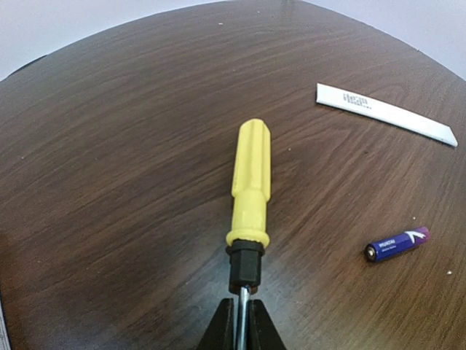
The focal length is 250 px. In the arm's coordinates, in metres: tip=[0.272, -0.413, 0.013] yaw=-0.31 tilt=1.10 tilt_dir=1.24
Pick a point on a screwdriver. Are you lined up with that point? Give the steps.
Screwdriver: pixel (248, 240)
Where the gripper would land if it went straight down: (241, 309)
Gap right in the picture ~ 0.002 m
Gap up in the picture ~ 0.028 m
Picture right, in the arm's axes = (cos(yaw), sin(yaw)) = (cos(-0.31), sin(-0.31)) = (0.952, -0.305)
Picture up, in the arm's axes = (-sin(yaw), cos(yaw)) = (0.305, 0.952)
Move = gap right * picture right + gap up * picture up = 0.002 * (0.952, -0.305) + 0.028 * (0.305, 0.952) = (0.010, 0.026) m
Goal = tip + move = (0.272, -0.413) + (0.010, 0.026) = (0.282, -0.387) m
Length of the move = sqrt(0.010**2 + 0.026**2) = 0.028 m
Lined up (within 0.02 m)? 0.028 >= 0.02, so no
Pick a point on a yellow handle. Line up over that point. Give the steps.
Yellow handle: pixel (251, 176)
Where the gripper would land if it went straight down: (241, 309)
Gap right in the picture ~ 0.004 m
Gap up in the picture ~ 0.061 m
Picture right, in the arm's axes = (cos(yaw), sin(yaw)) = (cos(-0.31), sin(-0.31)) = (0.952, -0.305)
Picture up, in the arm's axes = (-sin(yaw), cos(yaw)) = (0.305, 0.952)
Move = gap right * picture right + gap up * picture up = 0.004 * (0.952, -0.305) + 0.061 * (0.305, 0.952) = (0.022, 0.057) m
Goal = tip + move = (0.272, -0.413) + (0.022, 0.057) = (0.294, -0.356) m
Length of the move = sqrt(0.022**2 + 0.057**2) = 0.061 m
Already lined up (within 0.02 m)? 0.061 >= 0.02, so no
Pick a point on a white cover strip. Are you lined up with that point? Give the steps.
White cover strip: pixel (336, 98)
Where the gripper would land if it went straight down: (241, 309)
Gap right in the picture ~ 0.079 m
Gap up in the picture ~ 0.159 m
Picture right, in the arm's axes = (cos(yaw), sin(yaw)) = (cos(-0.31), sin(-0.31)) = (0.952, -0.305)
Picture up, in the arm's axes = (-sin(yaw), cos(yaw)) = (0.305, 0.952)
Move = gap right * picture right + gap up * picture up = 0.079 * (0.952, -0.305) + 0.159 * (0.305, 0.952) = (0.124, 0.127) m
Goal = tip + move = (0.272, -0.413) + (0.124, 0.127) = (0.396, -0.286) m
Length of the move = sqrt(0.124**2 + 0.127**2) = 0.177 m
Lined up (within 0.02 m)? 0.177 >= 0.02, so no
